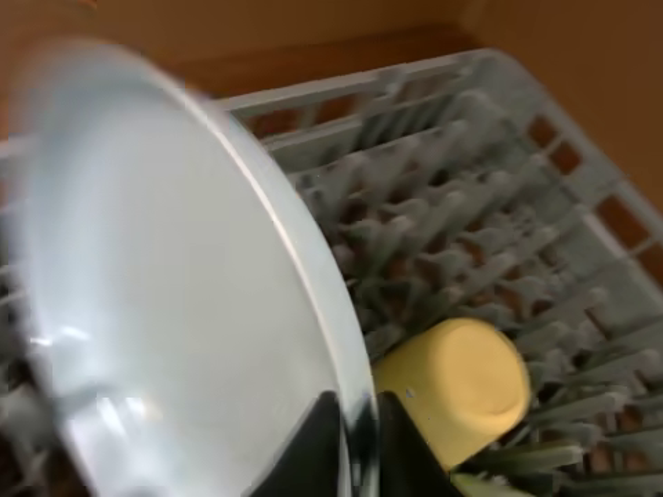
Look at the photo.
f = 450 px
- distance from camera to the surface at (53,456): 23.3 cm
- the surface at (586,428) → the yellow cup at (463,384) length: 17.8 cm
- the surface at (373,427) observed depth: 8.1 cm
- which farther the yellow cup at (463,384) vs the surface at (394,193): the surface at (394,193)
- depth at the surface at (304,178): 35.2 cm
- nearest pick (the surface at (586,428), the surface at (54,279)): the surface at (54,279)
